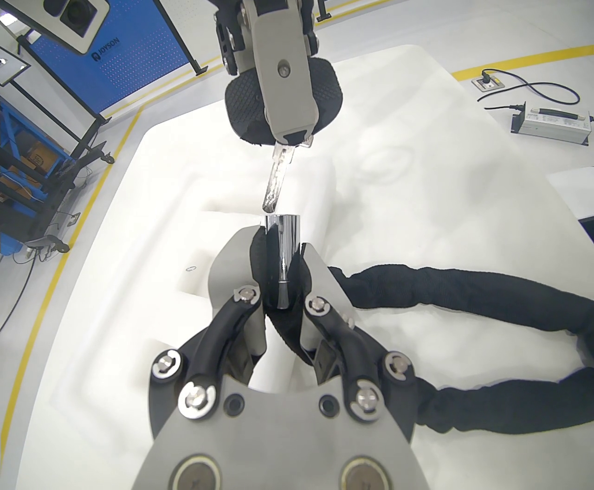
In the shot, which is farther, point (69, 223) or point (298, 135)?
point (69, 223)

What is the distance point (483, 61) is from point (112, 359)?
6.733 feet

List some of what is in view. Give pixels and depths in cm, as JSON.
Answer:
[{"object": "silver key", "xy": [278, 179], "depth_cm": 12.2}, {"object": "lock", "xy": [283, 250], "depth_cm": 11.7}]

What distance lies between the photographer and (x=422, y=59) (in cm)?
35.3

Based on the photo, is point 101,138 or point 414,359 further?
point 101,138

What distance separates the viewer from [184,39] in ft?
7.213

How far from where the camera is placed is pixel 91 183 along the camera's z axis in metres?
2.022

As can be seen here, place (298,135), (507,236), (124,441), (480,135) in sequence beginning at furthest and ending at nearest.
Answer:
(480,135)
(507,236)
(124,441)
(298,135)

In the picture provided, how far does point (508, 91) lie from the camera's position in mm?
1007

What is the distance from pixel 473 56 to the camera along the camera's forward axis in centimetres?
121.9

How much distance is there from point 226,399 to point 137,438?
0.532 ft

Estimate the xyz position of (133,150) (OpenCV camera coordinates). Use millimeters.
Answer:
(-1436, -946, 2050)

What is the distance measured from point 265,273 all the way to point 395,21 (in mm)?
2672

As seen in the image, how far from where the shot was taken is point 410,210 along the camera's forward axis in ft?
0.728

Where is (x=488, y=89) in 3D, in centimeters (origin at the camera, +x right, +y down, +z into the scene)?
(106.9, -83.5, 105.3)

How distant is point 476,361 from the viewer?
0.482 ft

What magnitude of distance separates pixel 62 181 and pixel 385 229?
9.216ft

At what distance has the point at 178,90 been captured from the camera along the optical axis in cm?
243.3
